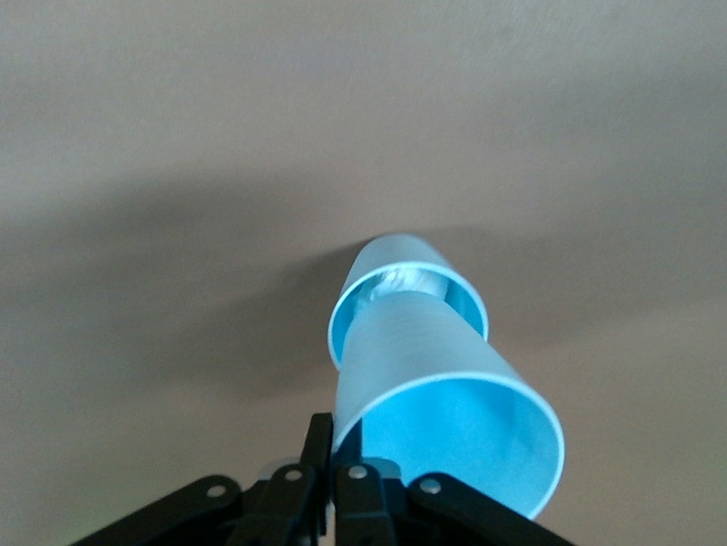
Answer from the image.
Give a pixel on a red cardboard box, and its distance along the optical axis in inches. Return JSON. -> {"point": null, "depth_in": null}
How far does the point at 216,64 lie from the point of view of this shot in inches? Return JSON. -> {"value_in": 9.3}
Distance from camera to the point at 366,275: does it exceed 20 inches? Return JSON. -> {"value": false}
